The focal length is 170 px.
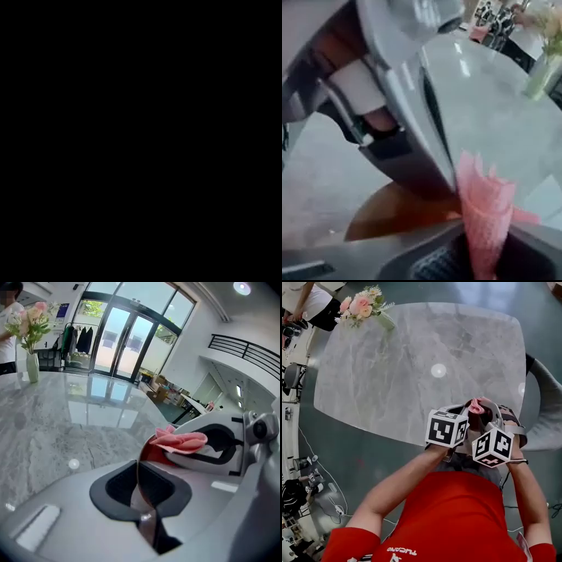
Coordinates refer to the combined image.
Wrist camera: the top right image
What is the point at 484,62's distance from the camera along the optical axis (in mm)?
621

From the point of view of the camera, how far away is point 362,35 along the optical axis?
0.498 ft

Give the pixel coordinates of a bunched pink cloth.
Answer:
(485, 221)

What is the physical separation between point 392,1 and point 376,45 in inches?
1.84

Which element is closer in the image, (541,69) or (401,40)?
(401,40)

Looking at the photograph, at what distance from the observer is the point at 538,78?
429 mm

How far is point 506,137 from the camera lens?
317mm

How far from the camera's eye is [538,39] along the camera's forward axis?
1004 mm

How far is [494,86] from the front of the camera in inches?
18.76

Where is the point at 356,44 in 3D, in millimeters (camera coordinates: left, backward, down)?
(66, -154, -85)

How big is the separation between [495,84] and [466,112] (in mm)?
236

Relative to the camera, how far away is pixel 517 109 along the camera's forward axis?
16.11 inches

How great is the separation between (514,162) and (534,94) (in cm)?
33.6

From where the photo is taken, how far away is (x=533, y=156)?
290mm

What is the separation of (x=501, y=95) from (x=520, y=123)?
122 millimetres

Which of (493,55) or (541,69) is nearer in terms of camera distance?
(541,69)

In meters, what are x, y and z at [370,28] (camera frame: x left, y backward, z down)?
(0.055, -0.149, -0.099)

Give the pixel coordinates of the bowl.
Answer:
(391, 210)
